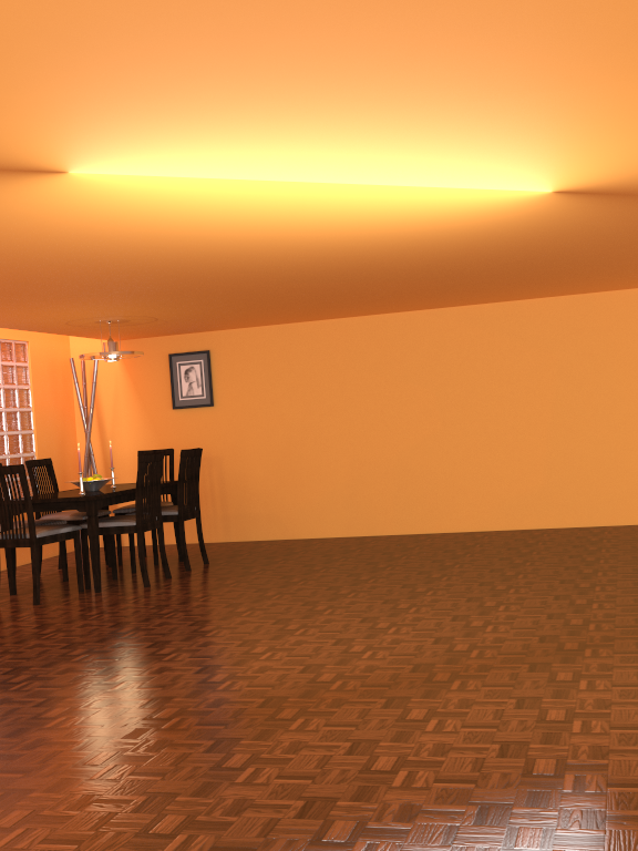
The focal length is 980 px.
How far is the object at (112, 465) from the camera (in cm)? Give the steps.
Opposite edges: (109, 440), (114, 489)
Actual size ≈ 33.5 cm
Size in pixels = sqrt((114 - 109)^2 + (489 - 440)^2) = 49 px
Distance from the camera = focal length * actual size / size in pixels = 980 * 33.5 / 49 = 670.0 cm
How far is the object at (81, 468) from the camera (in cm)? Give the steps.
Opposite edges: (79, 443), (81, 494)
Actual size ≈ 31.8 cm
Size in pixels = sqrt((81 - 79)^2 + (494 - 443)^2) = 51 px
Distance from the camera = focal length * actual size / size in pixels = 980 * 31.8 / 51 = 611.1 cm
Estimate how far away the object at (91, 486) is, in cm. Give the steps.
Opposite edges: (60, 490), (115, 486)
Actual size ≈ 36.1 cm
Size in pixels = sqrt((115 - 60)^2 + (490 - 486)^2) = 55 px
Distance from the camera = focal length * actual size / size in pixels = 980 * 36.1 / 55 = 643.2 cm
